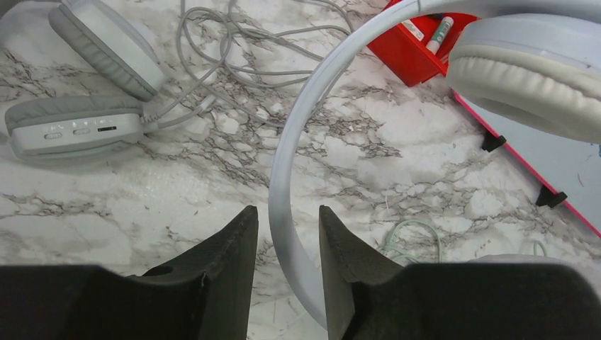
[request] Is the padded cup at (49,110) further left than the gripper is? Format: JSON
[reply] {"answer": true}
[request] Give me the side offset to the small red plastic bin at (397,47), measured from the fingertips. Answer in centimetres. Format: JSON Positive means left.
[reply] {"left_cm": -14.4}
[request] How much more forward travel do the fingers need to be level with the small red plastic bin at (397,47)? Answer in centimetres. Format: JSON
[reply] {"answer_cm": 33.6}
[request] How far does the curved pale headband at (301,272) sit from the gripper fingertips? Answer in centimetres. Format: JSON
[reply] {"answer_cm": 3.3}
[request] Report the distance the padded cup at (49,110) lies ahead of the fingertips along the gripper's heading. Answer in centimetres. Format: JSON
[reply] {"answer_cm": 12.8}
